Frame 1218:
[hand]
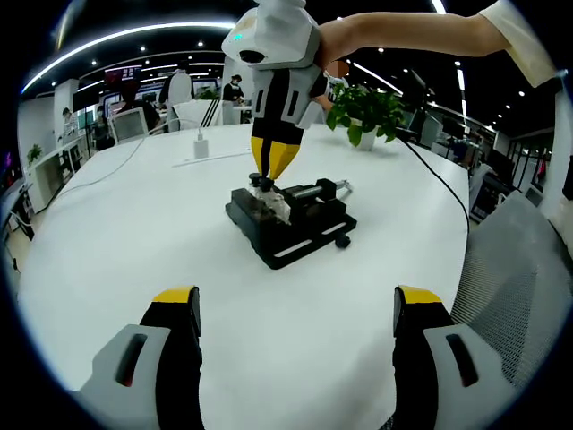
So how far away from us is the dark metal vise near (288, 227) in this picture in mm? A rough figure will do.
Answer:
Maybe 216 millimeters.
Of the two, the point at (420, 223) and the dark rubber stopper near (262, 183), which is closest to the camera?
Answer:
The dark rubber stopper near (262, 183), it seems.
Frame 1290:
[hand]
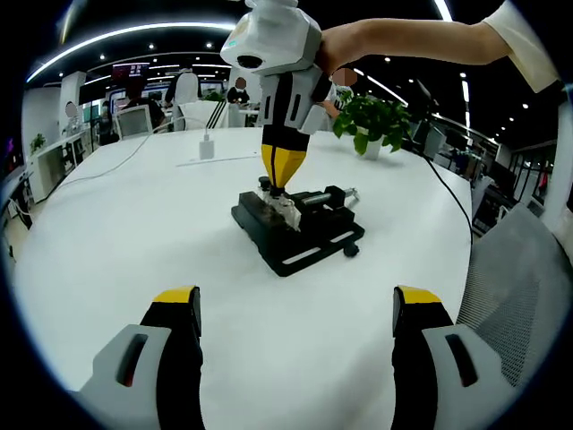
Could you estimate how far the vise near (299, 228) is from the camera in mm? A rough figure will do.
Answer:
It's about 210 millimeters away.
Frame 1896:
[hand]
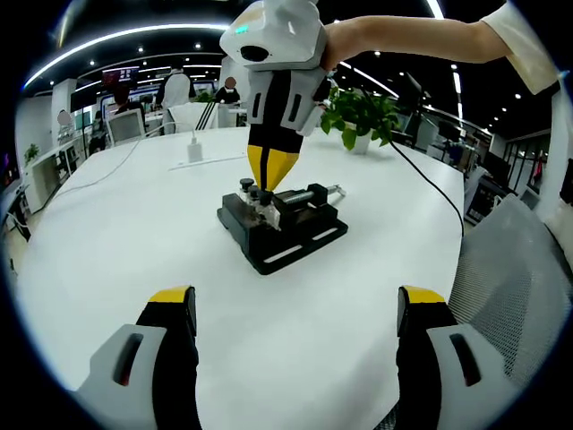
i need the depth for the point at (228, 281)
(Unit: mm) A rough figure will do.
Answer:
I'd say 174 millimeters.
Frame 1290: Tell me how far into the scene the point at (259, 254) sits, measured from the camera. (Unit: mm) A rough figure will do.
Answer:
206 millimeters or so.
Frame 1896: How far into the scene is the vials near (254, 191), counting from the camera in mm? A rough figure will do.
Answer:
I'd estimate 213 millimeters.
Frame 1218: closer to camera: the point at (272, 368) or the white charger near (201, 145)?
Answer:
The point at (272, 368) is the nearer one.
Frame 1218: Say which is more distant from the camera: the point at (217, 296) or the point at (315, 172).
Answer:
The point at (315, 172) is deeper.
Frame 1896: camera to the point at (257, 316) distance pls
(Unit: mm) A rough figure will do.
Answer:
Approximately 146 millimeters.
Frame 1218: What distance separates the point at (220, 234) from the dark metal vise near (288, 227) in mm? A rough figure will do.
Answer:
Roughly 87 millimeters in a straight line.
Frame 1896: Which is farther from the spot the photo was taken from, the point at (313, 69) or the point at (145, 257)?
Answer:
The point at (145, 257) is more distant.
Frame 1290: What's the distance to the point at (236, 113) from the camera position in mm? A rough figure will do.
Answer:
1087 millimeters or so.
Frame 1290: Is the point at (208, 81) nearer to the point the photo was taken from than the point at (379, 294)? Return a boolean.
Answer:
false
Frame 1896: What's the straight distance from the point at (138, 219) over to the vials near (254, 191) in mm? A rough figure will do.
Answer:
My estimate is 206 millimeters.
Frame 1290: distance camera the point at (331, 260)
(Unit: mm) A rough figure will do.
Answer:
Looks like 213 millimeters.
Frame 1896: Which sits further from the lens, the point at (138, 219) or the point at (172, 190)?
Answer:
the point at (172, 190)
